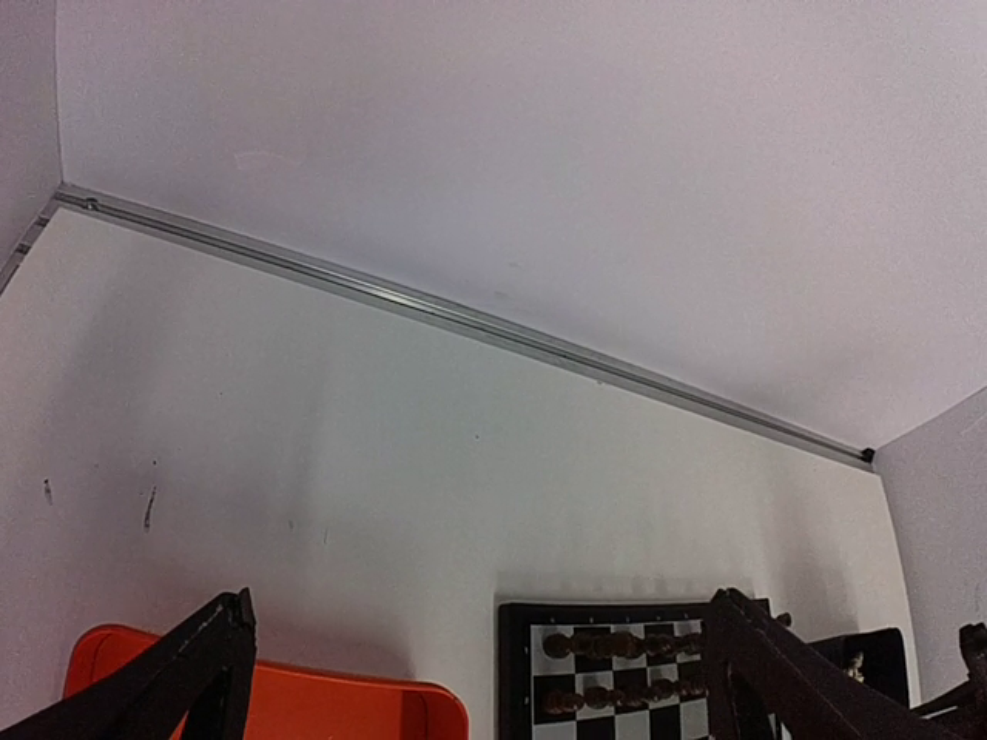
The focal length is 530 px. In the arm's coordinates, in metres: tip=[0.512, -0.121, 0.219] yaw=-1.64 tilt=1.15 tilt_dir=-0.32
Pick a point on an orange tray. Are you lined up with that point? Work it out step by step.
Orange tray: pixel (296, 702)
Where the gripper would land if lowered straight down: (291, 661)
Offset right in the image: about 0.005 m
Offset up in the image: about -0.022 m
Image right, in the arm's axes = (cos(yaw), sin(yaw)) = (cos(-1.64), sin(-1.64)) = (-0.069, -0.998)
Image up, in the arm's axes = (-sin(yaw), cos(yaw)) = (0.998, -0.069)
Move = offset right * image right + offset up * image up = 0.005 * (-0.069, -0.998) + (-0.022) * (0.998, -0.069) = (-0.022, -0.003) m
Target = tip + move = (0.512, -0.121) + (-0.022, -0.003) = (0.490, -0.124) m
Distance to move = sqrt((-0.022)^2 + (-0.003)^2) = 0.022 m
Lined up (within 0.02 m)? 0.022 >= 0.02, so no
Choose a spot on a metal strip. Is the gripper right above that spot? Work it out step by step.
Metal strip: pixel (310, 270)
Where the gripper would land if lowered straight down: (291, 661)
Offset right in the image: about -0.034 m, after correcting for the viewing angle (in raw pixels, the point is right of the landing spot)
Offset up in the image: about 0.278 m
Image right, in the arm's axes = (cos(yaw), sin(yaw)) = (cos(-1.64), sin(-1.64)) = (-0.069, -0.998)
Image up, in the arm's axes = (-sin(yaw), cos(yaw)) = (0.998, -0.069)
Move = offset right * image right + offset up * image up = -0.034 * (-0.069, -0.998) + 0.278 * (0.998, -0.069) = (0.280, 0.015) m
Target = tip + move = (0.512, -0.121) + (0.280, 0.015) = (0.792, -0.106) m
Distance to move = sqrt(0.280^2 + 0.015^2) = 0.280 m
Lined up (within 0.02 m)? 0.280 >= 0.02, so no
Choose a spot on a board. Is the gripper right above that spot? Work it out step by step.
Board: pixel (532, 674)
Where the gripper would land if lowered straight down: (291, 661)
Offset right in the image: about 0.141 m
Offset up in the image: about 0.002 m
Image right, in the arm's axes = (cos(yaw), sin(yaw)) = (cos(-1.64), sin(-1.64)) = (-0.069, -0.998)
Image up, in the arm's axes = (-sin(yaw), cos(yaw)) = (0.998, -0.069)
Move = offset right * image right + offset up * image up = 0.141 * (-0.069, -0.998) + 0.002 * (0.998, -0.069) = (-0.008, -0.141) m
Target = tip + move = (0.512, -0.121) + (-0.008, -0.141) = (0.504, -0.262) m
Distance to move = sqrt((-0.008)^2 + (-0.141)^2) = 0.141 m
Lined up (within 0.02 m)? 0.141 >= 0.02, so no
